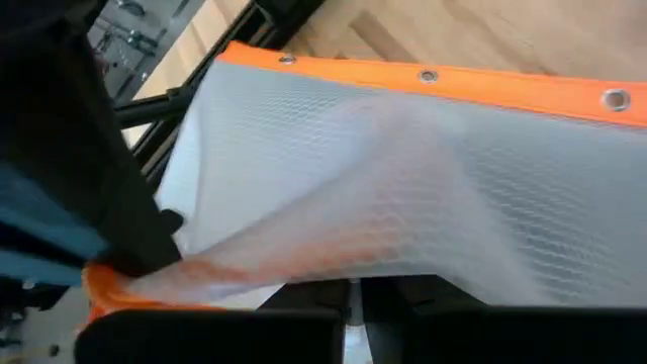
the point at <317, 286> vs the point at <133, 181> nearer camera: the point at <317, 286>
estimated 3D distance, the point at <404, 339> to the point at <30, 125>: 9.2 centimeters
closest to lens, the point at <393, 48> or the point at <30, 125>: the point at <30, 125>
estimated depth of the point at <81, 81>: 8.2 centimeters
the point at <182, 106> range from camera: 37.9 centimeters
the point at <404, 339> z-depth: 6.1 centimeters
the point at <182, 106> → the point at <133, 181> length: 31.7 centimeters
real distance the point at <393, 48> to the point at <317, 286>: 27.4 centimeters
